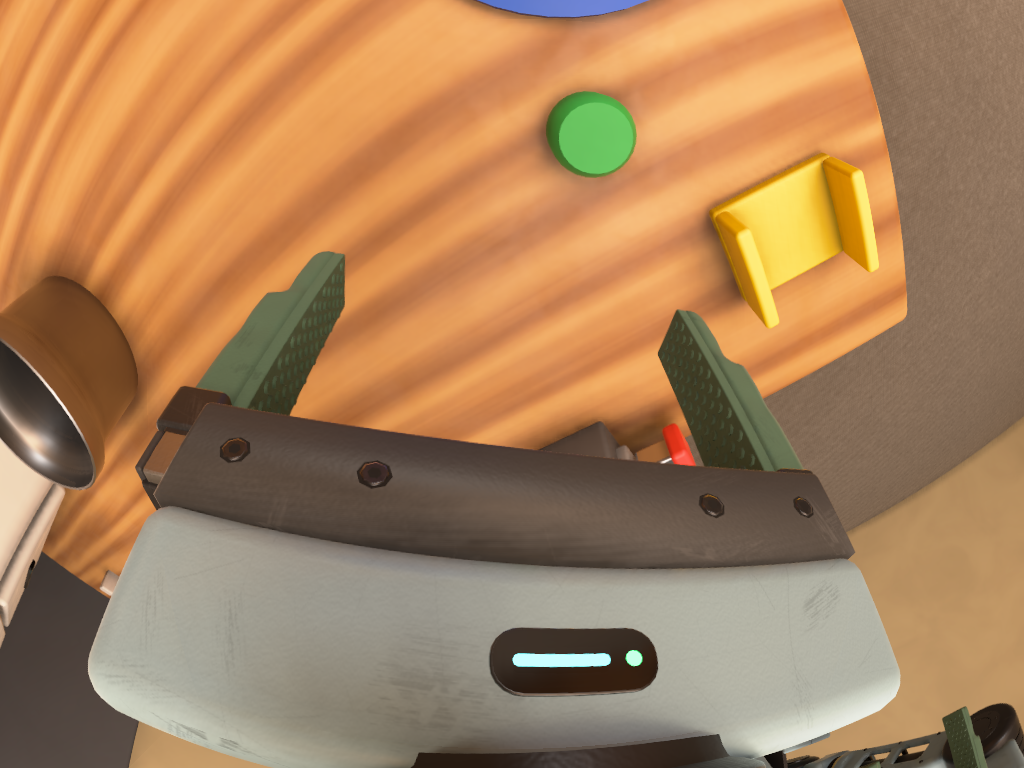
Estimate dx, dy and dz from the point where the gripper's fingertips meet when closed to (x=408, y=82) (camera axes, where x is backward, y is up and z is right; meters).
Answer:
(-0.047, 0.127, -0.053)

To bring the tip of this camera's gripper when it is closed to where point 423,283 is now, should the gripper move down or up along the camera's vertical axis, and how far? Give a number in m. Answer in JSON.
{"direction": "up", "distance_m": 0.035}

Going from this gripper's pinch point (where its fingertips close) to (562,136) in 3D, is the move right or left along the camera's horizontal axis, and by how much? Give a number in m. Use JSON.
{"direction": "right", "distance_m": 0.024}

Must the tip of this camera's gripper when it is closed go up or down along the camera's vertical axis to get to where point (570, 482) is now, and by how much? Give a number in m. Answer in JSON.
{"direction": "down", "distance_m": 0.040}

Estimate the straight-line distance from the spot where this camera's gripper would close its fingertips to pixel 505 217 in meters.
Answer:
0.12

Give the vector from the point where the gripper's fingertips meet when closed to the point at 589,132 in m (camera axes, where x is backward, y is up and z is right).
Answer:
(-0.044, 0.092, 0.036)

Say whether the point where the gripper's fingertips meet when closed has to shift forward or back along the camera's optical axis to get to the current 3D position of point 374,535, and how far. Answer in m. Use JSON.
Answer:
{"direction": "back", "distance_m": 0.098}

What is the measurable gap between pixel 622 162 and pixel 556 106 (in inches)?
1.74

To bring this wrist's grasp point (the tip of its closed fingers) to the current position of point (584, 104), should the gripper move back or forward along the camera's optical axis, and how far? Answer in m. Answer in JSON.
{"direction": "forward", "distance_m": 0.036}

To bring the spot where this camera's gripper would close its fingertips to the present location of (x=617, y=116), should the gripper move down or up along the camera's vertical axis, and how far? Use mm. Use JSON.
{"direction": "up", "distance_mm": 99}

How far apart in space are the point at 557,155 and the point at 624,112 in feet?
0.13

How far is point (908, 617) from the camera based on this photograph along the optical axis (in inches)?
57.86

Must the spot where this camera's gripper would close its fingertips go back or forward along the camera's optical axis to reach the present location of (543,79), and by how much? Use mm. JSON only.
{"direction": "forward", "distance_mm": 49}

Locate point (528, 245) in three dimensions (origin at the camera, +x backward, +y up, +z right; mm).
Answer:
(-259, 80, 9)

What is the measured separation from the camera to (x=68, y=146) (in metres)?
0.18

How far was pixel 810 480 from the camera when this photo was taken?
0.246 ft

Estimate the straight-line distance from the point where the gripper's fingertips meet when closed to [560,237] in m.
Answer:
0.12

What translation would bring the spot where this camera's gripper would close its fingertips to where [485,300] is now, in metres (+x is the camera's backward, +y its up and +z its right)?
(-0.131, 0.025, -0.016)

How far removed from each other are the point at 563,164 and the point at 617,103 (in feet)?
0.14

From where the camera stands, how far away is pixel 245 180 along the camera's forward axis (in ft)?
0.73
